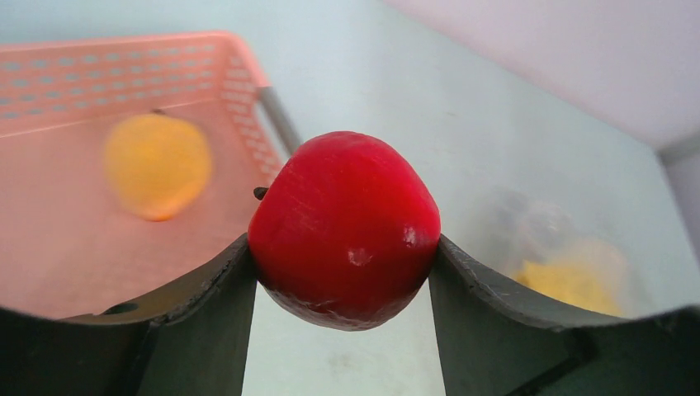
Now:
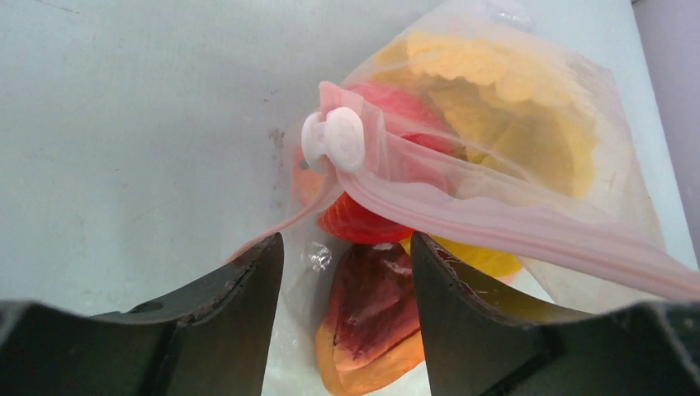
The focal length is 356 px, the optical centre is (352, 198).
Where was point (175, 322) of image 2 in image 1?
on the gripper
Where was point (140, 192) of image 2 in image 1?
hidden
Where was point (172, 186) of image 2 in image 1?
hidden
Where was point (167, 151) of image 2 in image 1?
hidden
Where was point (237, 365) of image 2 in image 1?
on the gripper
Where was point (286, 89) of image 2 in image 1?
hidden
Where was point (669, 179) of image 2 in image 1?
out of view
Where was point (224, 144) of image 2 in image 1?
hidden
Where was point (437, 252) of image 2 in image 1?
on the gripper
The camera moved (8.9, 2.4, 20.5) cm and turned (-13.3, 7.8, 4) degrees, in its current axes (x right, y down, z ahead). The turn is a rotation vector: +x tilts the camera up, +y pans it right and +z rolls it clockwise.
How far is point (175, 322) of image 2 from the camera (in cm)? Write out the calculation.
Same point in image 1: it moves with the camera, so can't triangulate
Estimated depth ≈ 6.0 cm
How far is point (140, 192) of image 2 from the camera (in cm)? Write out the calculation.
Same point in image 1: hidden, so can't triangulate
Estimated depth ≈ 16.9 cm
